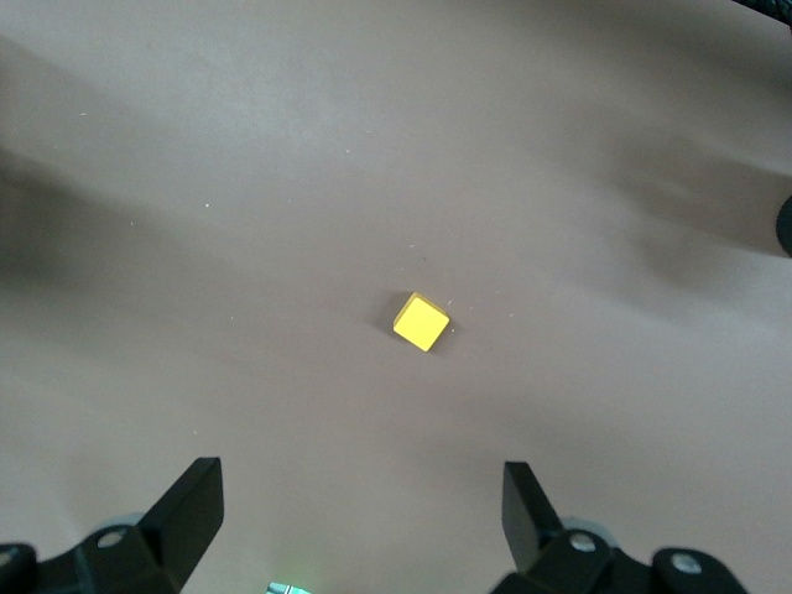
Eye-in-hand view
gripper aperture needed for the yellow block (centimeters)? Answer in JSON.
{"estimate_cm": 5.4}
